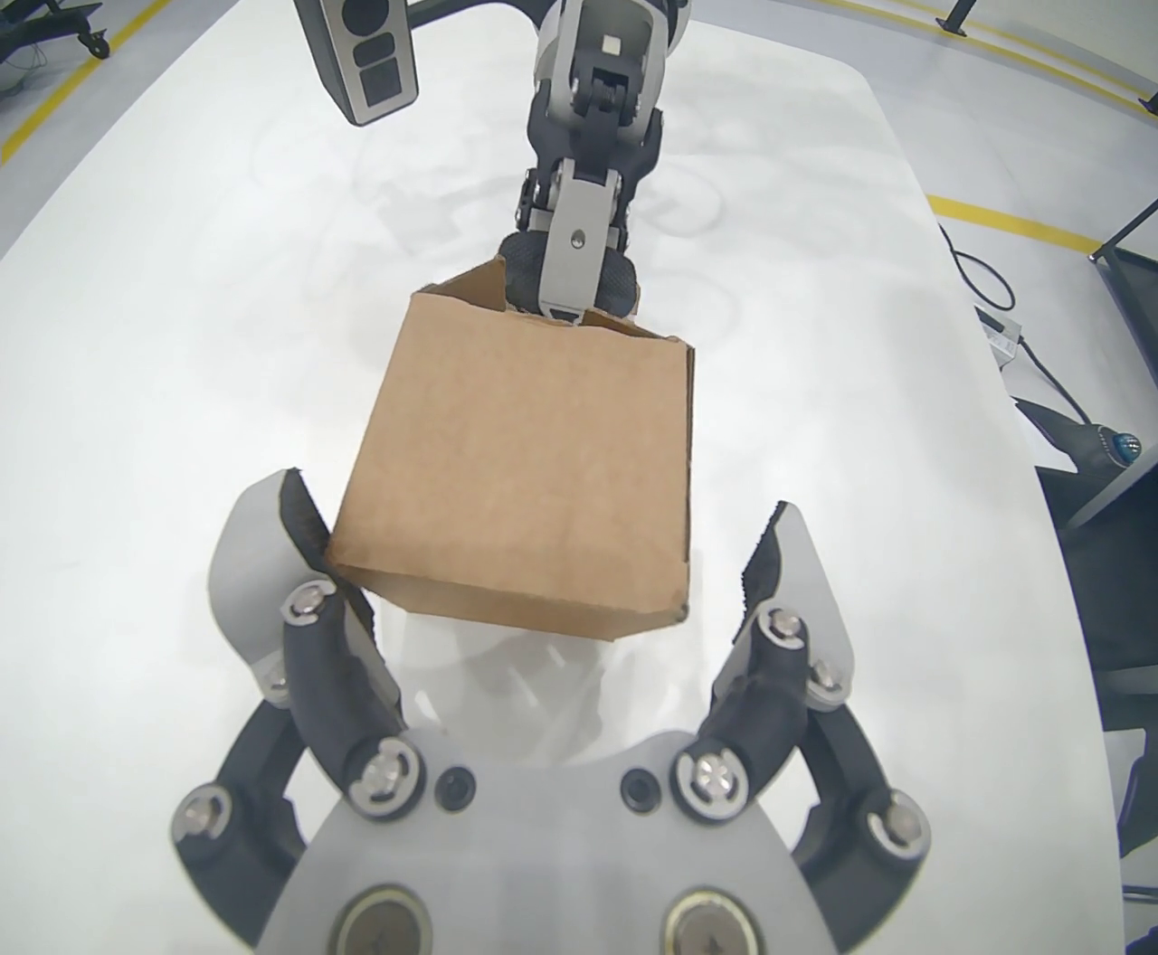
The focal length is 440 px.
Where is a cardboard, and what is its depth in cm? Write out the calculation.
Pixel: (520, 476)
Edge pixels: (373, 407), (688, 512)
Apparent size = √((688 - 373)² + (512 - 407)²) = 332 px
True size ≈ 8.0 cm
Depth = focal length · true size / apparent size = 440 · 8.0 / 332 = 10.6 cm
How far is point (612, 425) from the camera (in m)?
0.109
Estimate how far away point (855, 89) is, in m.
0.378
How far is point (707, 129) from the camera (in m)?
0.312
